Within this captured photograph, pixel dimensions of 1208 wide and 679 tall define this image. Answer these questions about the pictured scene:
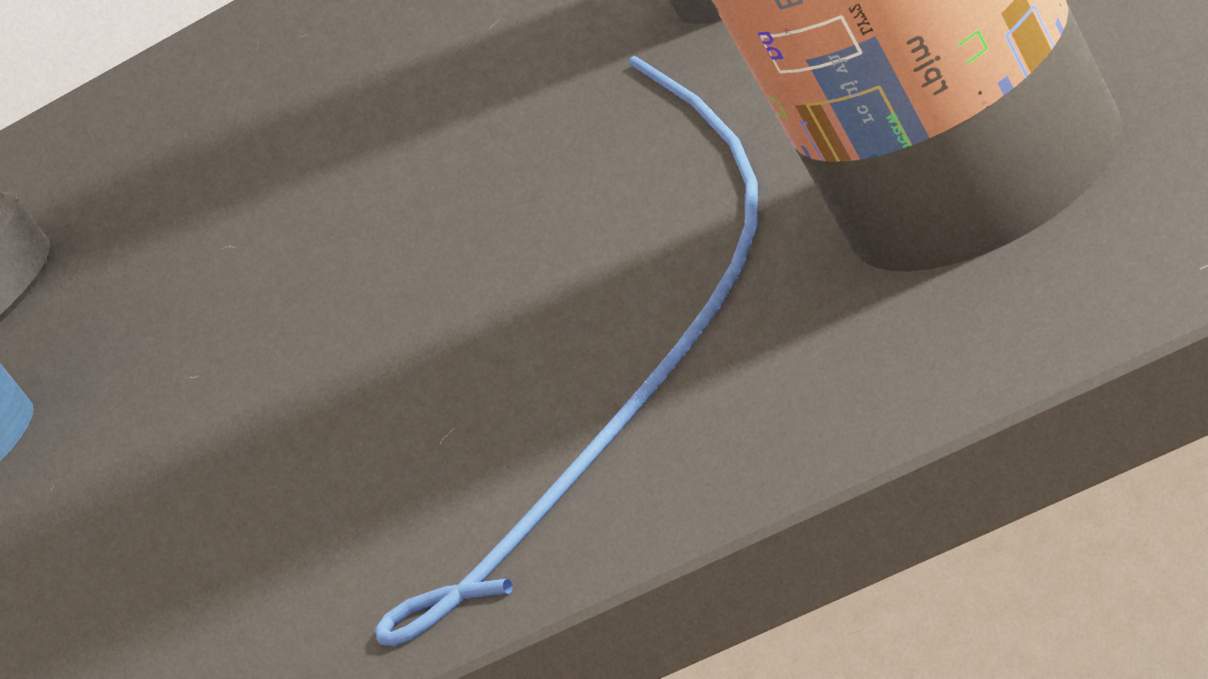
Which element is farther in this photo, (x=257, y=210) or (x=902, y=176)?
(x=257, y=210)

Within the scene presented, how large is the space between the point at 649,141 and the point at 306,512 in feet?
0.652

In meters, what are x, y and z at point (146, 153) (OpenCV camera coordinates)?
(-0.240, -0.098, 1.143)

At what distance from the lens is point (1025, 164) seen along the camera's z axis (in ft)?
1.979

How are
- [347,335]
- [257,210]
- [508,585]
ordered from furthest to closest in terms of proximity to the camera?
[257,210]
[347,335]
[508,585]

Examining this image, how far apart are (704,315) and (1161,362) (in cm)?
16.7

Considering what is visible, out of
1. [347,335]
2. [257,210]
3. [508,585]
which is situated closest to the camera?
[508,585]

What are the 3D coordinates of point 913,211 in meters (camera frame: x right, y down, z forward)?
(0.087, -0.036, 0.612)

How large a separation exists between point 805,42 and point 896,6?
1.06 inches

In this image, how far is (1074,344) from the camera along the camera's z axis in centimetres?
55.5

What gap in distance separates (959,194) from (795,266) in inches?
2.99

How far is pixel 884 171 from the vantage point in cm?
60.7

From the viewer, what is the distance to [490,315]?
75.4 cm

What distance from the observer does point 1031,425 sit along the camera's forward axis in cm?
54.4

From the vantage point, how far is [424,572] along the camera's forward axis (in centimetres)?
63.3

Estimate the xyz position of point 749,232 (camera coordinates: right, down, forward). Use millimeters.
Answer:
(46, -34, 695)

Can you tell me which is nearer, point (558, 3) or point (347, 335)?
point (347, 335)

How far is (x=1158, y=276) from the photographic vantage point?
1.838 ft

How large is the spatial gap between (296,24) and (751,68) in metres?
0.619

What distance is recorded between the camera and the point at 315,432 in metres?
0.751

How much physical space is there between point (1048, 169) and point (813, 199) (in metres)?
0.108

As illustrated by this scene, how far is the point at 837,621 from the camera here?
1.584 metres
